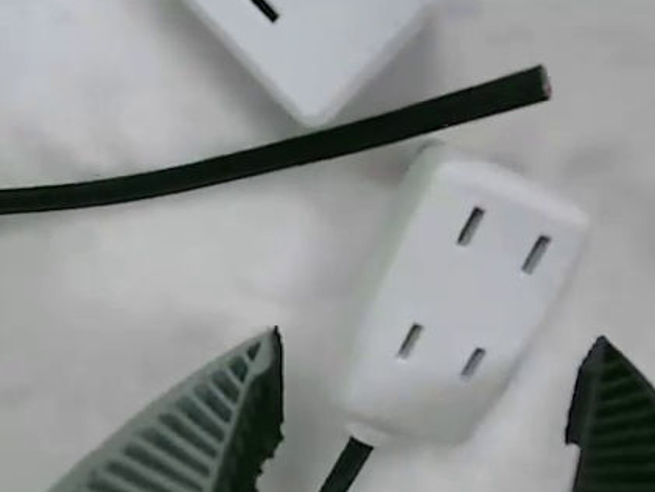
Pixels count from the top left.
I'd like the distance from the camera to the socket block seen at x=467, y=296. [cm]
Approximately 12.8 cm.
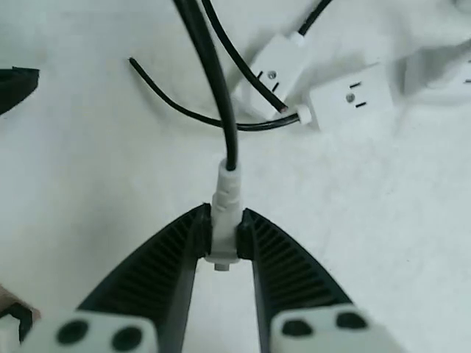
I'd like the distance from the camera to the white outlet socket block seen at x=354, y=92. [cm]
Approximately 20.8 cm.
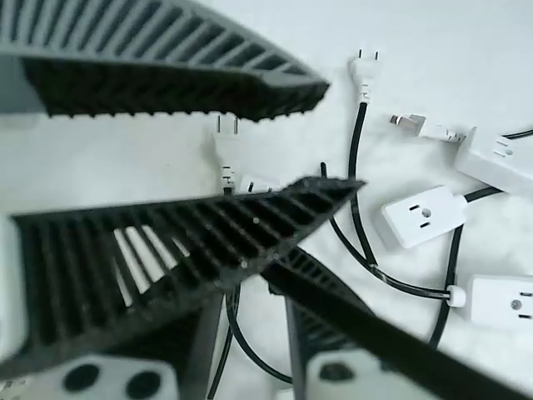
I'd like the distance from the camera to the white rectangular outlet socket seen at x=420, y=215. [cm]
Approximately 22.7 cm.
